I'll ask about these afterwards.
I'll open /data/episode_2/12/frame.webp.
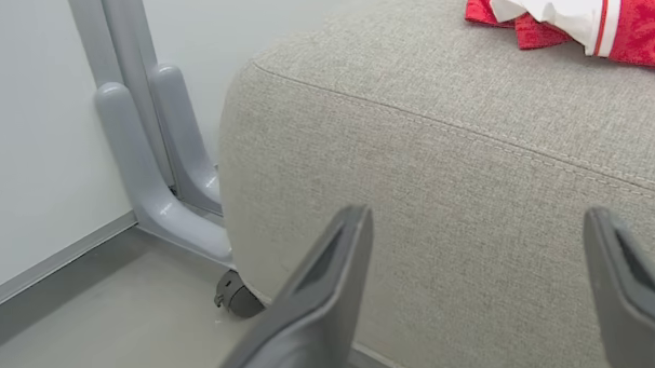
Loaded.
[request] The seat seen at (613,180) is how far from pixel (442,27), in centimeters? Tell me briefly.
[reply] Approximately 18.9cm.
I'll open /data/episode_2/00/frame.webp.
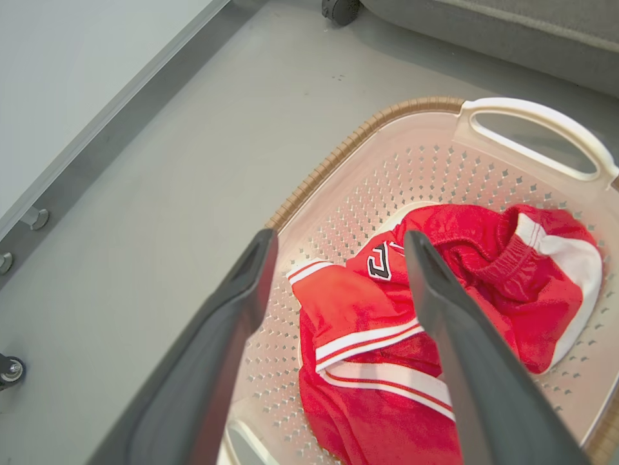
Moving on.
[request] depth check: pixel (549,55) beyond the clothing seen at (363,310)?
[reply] yes
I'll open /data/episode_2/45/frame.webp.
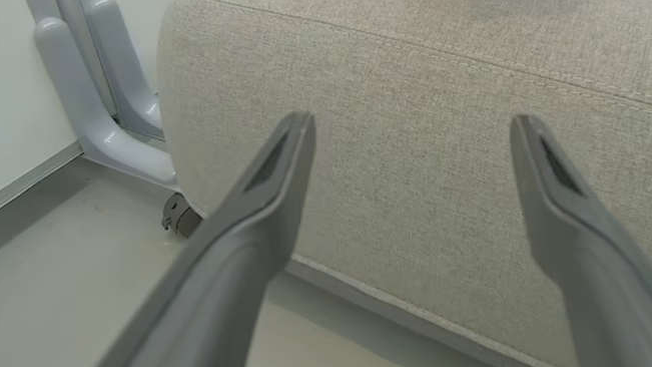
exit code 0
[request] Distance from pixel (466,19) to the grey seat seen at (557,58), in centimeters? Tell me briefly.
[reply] About 6.2cm apart.
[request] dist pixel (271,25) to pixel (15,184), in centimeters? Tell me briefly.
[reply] My estimate is 42.4cm.
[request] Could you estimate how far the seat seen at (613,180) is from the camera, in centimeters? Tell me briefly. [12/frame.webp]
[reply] About 26.5cm.
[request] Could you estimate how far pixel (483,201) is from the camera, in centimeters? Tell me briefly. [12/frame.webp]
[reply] Around 30.5cm.
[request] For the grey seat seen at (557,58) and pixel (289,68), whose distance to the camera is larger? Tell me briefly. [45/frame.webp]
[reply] Pixel (289,68) is the farther one.
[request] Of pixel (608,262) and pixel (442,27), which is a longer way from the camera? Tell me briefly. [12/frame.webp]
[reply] Farther: pixel (442,27)
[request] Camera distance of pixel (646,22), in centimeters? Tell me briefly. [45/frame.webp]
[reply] Its depth is about 25.4cm.
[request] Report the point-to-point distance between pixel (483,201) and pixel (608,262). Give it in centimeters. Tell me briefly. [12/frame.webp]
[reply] Estimated: 22.7cm.
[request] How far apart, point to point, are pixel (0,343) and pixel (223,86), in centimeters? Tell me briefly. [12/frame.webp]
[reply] Approximately 38.3cm.
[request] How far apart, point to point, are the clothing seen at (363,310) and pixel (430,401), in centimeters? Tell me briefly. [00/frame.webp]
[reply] roughly 8.8cm
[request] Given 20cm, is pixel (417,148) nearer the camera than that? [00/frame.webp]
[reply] no
